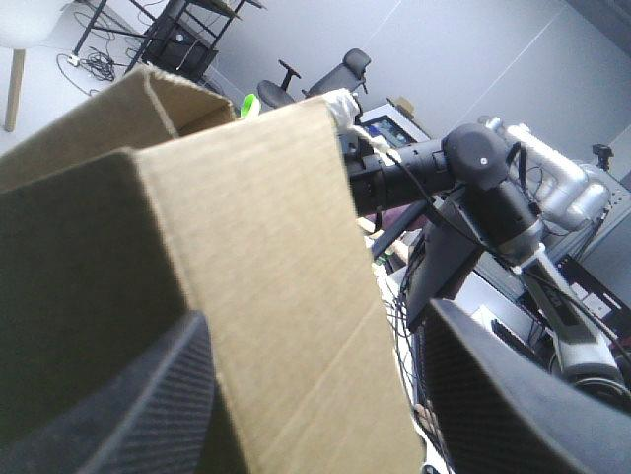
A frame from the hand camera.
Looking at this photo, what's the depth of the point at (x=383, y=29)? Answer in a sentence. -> The point at (x=383, y=29) sits about 361.4 cm away.
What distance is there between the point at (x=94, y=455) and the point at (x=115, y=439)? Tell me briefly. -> Around 0.4 cm.
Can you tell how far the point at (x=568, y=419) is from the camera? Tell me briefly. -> About 6.8 cm from the camera.
